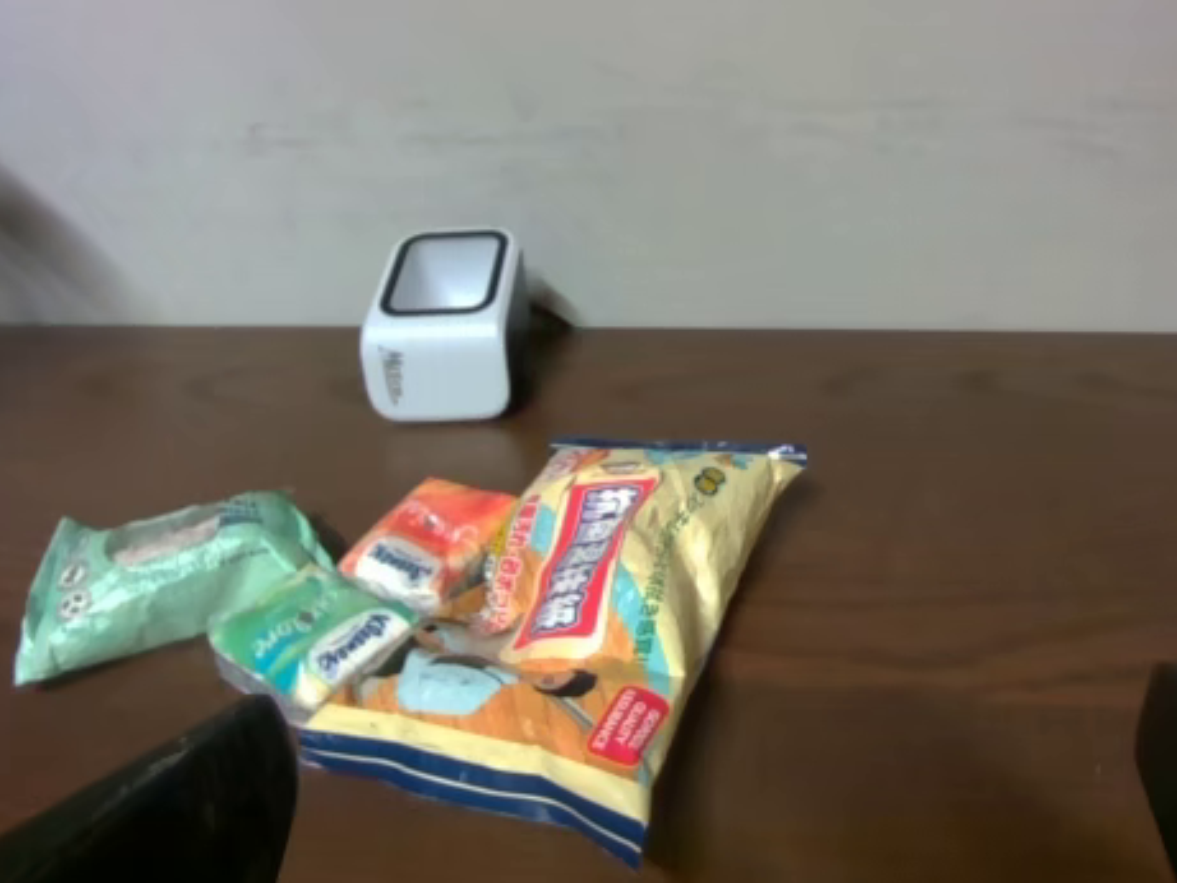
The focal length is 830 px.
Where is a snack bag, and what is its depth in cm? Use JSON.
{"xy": [134, 583], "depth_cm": 33.5}
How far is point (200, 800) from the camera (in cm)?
7.6
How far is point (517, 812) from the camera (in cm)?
27.3
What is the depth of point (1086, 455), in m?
0.453
